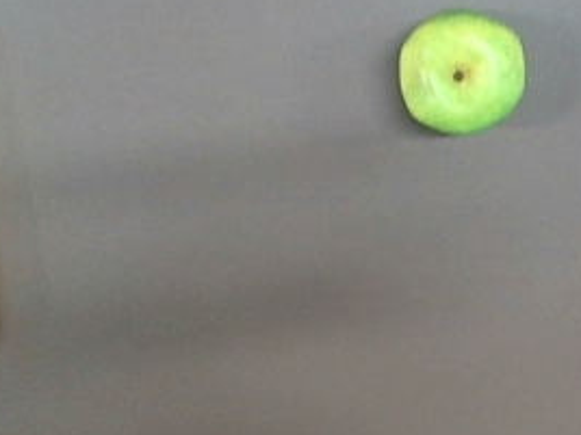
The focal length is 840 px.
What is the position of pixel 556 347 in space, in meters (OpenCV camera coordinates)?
(0.191, 0.094, 0.584)

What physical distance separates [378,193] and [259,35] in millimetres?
133

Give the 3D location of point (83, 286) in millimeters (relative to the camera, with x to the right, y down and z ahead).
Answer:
(-147, 50, 632)

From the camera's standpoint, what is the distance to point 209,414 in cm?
64.1

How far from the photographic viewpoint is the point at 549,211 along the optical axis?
0.56m

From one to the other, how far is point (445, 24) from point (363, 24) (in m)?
0.09

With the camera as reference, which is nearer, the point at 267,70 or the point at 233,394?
the point at 267,70

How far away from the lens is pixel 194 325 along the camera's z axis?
24.65 inches

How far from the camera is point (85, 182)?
0.61 m

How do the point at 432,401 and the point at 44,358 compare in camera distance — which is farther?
the point at 44,358

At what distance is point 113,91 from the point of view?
1.947ft

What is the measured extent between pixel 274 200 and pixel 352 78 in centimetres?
10.1

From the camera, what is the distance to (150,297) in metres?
0.63

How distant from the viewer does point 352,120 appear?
0.57m

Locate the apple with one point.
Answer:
(460, 72)

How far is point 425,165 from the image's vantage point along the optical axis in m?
0.57

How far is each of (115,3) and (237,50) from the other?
0.282ft

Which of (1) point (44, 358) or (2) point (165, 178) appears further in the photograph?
(1) point (44, 358)
